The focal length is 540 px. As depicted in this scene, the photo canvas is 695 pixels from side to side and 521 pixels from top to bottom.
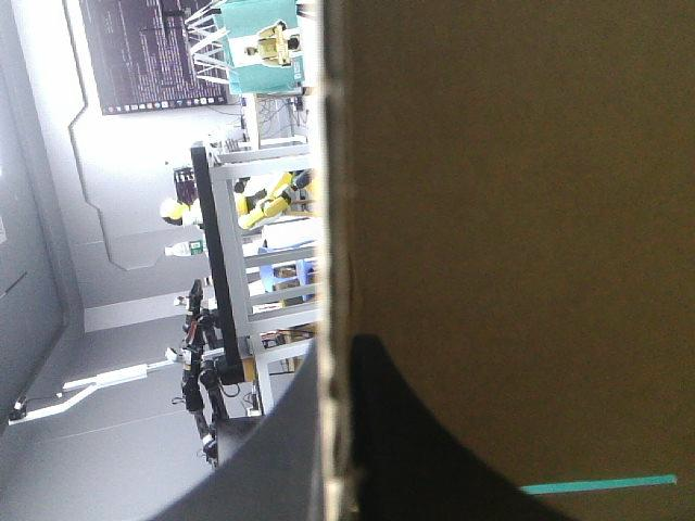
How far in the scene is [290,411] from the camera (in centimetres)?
8.5

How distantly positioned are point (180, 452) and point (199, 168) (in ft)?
8.911

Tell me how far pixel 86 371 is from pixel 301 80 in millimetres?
3172

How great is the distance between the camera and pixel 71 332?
4.942m

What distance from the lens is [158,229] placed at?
5085 mm

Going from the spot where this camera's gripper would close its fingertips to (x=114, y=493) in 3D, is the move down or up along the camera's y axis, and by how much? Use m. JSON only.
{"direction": "down", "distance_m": 1.627}

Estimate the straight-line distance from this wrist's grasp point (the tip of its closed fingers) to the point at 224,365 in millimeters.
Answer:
1886

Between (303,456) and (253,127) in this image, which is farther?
(253,127)

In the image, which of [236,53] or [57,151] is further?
[57,151]

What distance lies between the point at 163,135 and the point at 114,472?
9.222 ft

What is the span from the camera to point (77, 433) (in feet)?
12.855

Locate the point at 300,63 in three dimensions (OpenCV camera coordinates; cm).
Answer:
(-23.5, -94.0, 296.8)

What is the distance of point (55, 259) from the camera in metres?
4.867

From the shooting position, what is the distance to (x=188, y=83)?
15.969 feet

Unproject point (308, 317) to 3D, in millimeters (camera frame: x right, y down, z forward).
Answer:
(-134, 330, 2109)

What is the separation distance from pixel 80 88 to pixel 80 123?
293mm

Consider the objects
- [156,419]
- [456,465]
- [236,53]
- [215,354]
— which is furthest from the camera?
[156,419]

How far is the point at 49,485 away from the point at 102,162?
8.624 feet

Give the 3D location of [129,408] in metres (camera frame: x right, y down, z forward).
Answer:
(-1.612, 1.327, 4.099)

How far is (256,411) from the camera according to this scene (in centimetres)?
206.6

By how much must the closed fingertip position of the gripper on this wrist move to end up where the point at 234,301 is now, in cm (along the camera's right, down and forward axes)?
(-38.0, 20.4, 174.9)

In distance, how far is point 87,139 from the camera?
15.544 ft

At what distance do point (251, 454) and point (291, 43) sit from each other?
9.566 feet

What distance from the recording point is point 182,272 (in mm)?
5234

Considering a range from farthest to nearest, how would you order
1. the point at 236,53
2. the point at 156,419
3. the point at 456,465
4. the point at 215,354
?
the point at 156,419 → the point at 236,53 → the point at 215,354 → the point at 456,465

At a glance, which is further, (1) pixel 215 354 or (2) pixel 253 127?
(2) pixel 253 127

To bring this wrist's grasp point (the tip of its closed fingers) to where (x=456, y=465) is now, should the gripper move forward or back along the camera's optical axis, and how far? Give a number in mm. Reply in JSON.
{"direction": "back", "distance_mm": 50}
